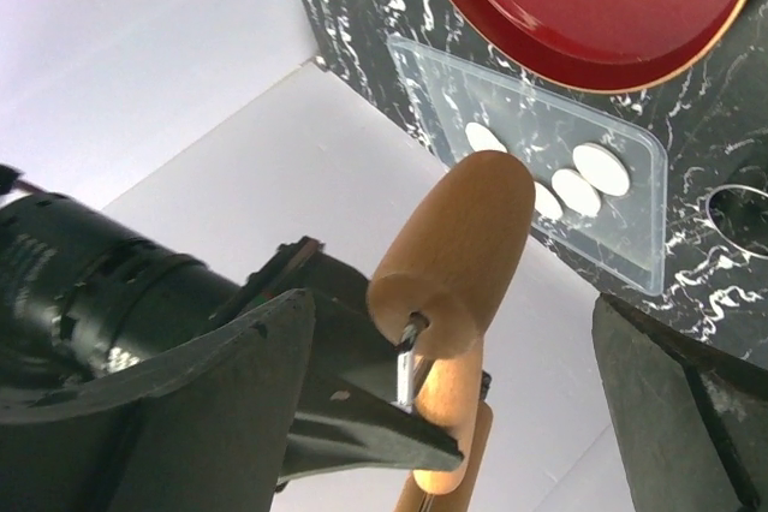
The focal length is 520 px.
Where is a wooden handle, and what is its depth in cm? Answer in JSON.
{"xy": [448, 394], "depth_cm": 16.1}
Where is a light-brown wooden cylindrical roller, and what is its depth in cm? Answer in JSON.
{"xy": [448, 263], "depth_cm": 11.3}
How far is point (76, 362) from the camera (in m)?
0.204
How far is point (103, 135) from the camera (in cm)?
74.6
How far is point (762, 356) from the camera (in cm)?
53.9
